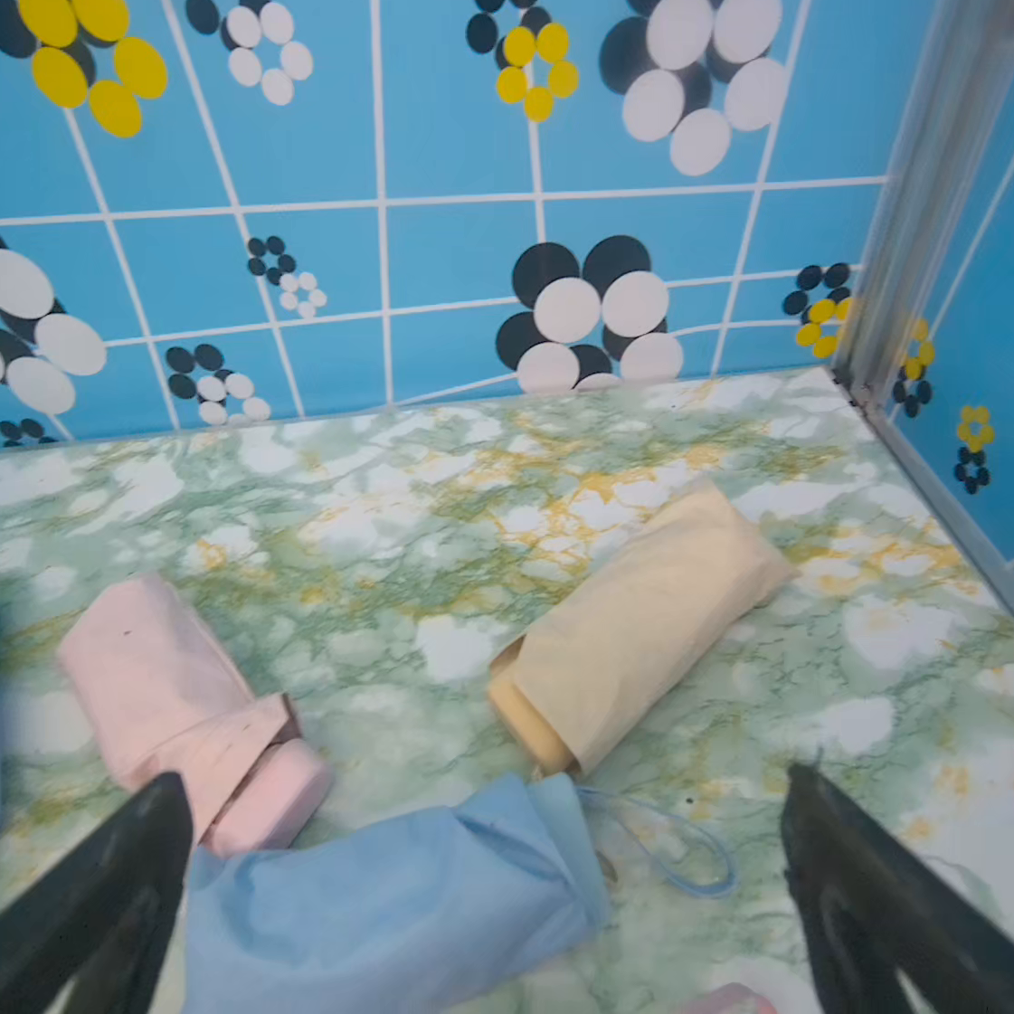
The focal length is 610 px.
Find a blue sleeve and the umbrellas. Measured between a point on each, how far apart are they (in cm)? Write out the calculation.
Blue sleeve: pixel (393, 897), depth ≈ 22.7 cm
Umbrellas: pixel (283, 793), depth ≈ 28.0 cm
Offset in the image plane ≈ 5.8 cm
Depth offset = 28.0 − 22.7 = 5.3 cm
Distance = √(offset in the image plane² + depth offset²) = √(5.8² + 5.3²) = 7.9 cm
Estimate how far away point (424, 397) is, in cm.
57.0
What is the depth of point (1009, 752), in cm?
28.6
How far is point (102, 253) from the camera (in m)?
0.483
